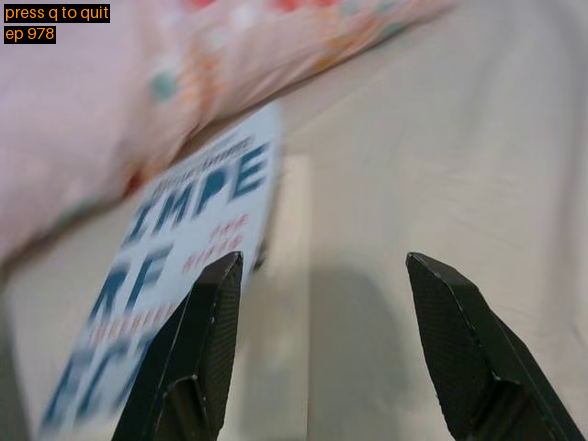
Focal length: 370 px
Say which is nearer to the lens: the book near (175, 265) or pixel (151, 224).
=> The book near (175, 265).
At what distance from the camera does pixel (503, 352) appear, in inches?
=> About 3 inches from the camera.
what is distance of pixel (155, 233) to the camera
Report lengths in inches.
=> Somewhere near 10 inches.
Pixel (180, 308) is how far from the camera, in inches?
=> It's roughly 3 inches from the lens.
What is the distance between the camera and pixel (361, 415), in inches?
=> Depth: 7 inches.
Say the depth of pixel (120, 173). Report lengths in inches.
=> Its depth is about 12 inches.
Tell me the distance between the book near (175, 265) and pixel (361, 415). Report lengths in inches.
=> It's about 5 inches.
